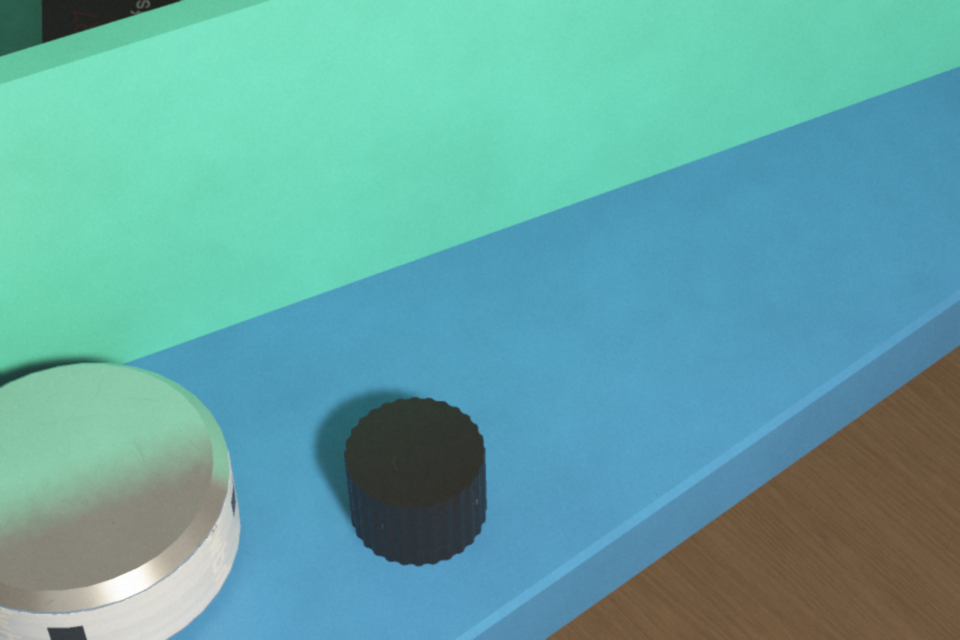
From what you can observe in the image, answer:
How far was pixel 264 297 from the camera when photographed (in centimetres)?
63.0

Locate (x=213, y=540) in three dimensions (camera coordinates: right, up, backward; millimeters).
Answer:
(-72, -59, -546)

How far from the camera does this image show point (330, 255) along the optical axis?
0.630 metres

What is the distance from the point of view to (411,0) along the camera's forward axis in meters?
0.572

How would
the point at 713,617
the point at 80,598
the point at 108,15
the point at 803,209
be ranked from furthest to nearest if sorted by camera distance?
the point at 713,617 → the point at 108,15 → the point at 803,209 → the point at 80,598

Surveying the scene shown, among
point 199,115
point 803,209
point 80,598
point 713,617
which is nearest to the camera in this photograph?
point 80,598

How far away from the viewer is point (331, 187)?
60.9 centimetres

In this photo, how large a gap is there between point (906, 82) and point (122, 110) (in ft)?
0.936

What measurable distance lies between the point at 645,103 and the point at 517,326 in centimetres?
8.4

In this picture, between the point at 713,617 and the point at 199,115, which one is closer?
the point at 199,115

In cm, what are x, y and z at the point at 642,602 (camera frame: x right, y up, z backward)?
(12.7, -22.0, -158.1)

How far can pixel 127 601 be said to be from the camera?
0.530 metres

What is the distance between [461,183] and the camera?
2.079ft

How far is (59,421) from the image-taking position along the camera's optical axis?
563mm

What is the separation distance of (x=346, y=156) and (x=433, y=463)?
10.2cm

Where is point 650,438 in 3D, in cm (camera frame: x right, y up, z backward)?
(5.0, -3.5, -59.9)

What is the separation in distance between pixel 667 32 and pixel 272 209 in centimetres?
13.4

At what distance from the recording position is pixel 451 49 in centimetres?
59.2

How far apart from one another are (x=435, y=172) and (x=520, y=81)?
3.9cm

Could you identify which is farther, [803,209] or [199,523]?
[803,209]

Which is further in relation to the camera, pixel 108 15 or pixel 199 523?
pixel 108 15

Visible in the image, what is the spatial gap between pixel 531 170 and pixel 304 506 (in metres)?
0.135

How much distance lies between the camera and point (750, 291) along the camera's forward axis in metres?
0.637
